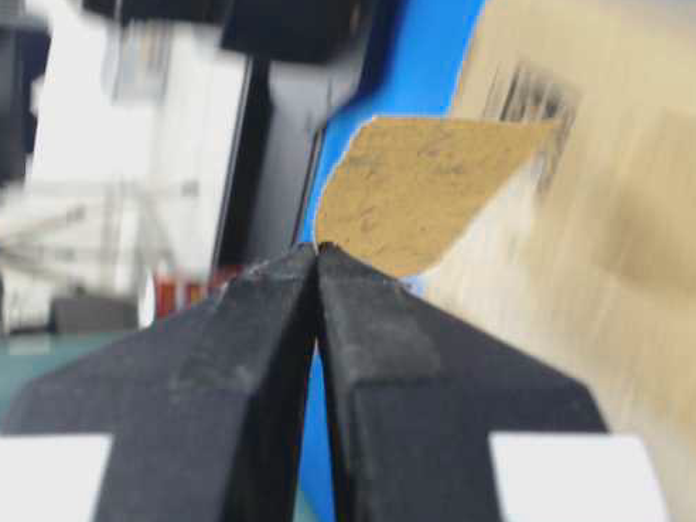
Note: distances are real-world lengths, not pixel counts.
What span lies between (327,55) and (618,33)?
39.1 centimetres

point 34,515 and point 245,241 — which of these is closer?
point 34,515

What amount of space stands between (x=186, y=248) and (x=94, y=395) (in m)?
3.956

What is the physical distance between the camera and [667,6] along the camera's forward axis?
210 millimetres

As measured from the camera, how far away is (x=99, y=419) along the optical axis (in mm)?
71

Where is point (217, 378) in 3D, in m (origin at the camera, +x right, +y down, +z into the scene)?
(-0.011, 0.010, 0.078)

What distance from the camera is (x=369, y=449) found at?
0.070m

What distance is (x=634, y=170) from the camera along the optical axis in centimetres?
20.4

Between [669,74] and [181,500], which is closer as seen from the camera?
[181,500]

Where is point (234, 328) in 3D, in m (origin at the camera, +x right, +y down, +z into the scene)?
(-0.012, 0.007, 0.095)

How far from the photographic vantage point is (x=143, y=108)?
4.581 meters

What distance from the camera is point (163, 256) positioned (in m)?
4.012

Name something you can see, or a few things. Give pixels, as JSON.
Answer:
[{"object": "tape", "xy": [419, 186]}]

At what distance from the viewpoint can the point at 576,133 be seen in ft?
0.728

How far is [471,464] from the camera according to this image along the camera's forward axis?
2.72 inches

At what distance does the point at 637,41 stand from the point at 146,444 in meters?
0.170

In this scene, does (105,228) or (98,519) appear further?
(105,228)

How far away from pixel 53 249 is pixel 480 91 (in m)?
3.742
